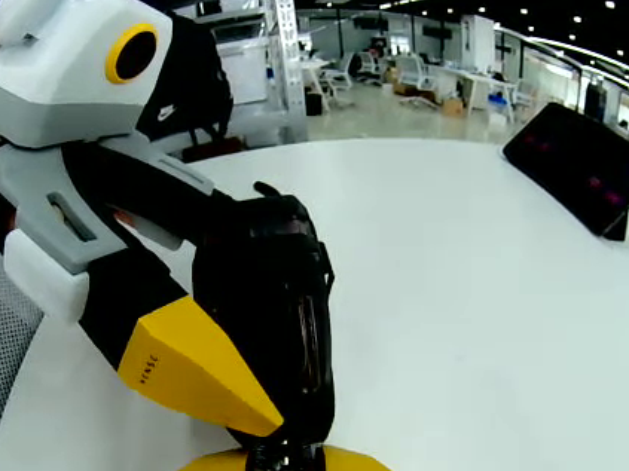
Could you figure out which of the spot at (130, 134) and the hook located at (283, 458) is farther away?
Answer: the spot at (130, 134)
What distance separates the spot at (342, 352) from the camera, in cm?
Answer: 16.2 cm
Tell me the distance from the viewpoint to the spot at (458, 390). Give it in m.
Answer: 0.137 m
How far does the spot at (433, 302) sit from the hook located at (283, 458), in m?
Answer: 0.135 m
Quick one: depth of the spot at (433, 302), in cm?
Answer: 18.9 cm
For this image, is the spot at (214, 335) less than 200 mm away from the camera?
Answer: yep
